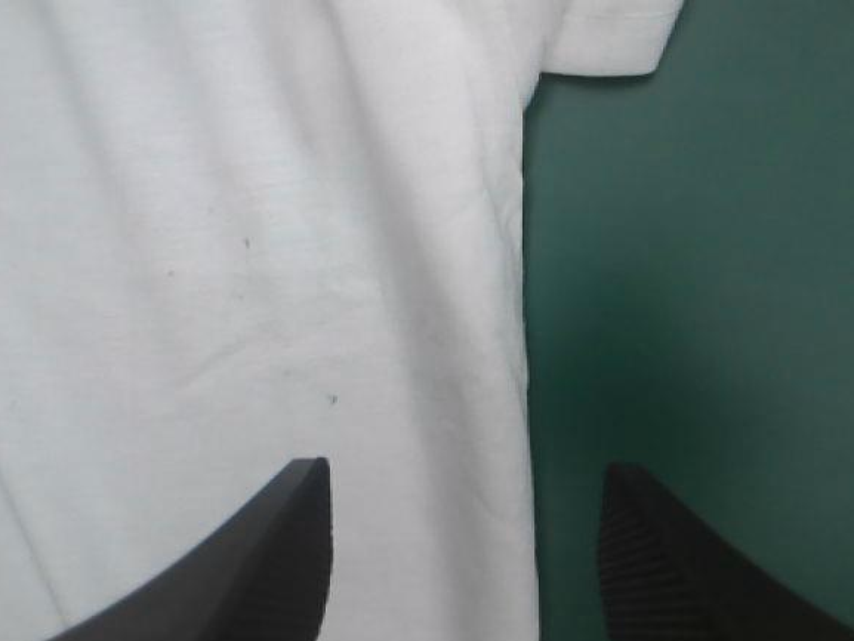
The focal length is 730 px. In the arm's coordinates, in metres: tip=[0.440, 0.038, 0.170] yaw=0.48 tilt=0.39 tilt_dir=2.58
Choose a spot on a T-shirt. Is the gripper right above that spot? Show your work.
T-shirt: pixel (253, 200)
Where the gripper would land: (518, 436)
Gap right in the image ≈ -0.082 m
Gap up in the image ≈ 0.065 m
Image right, in the arm's axes = (cos(yaw), sin(yaw)) = (cos(0.48), sin(0.48)) = (0.887, 0.462)
Image up, in the arm's axes = (-sin(yaw), cos(yaw)) = (-0.462, 0.887)
Move = gap right * image right + gap up * image up = -0.082 * (0.887, 0.462) + 0.065 * (-0.462, 0.887) = (-0.103, 0.020) m
New position = tip + move = (0.440, 0.038) + (-0.103, 0.020) = (0.337, 0.058) m
Length of the move = sqrt((-0.103)^2 + 0.020^2) = 0.105 m
Lined up (within 0.02 m)? 0.105 >= 0.02, so no
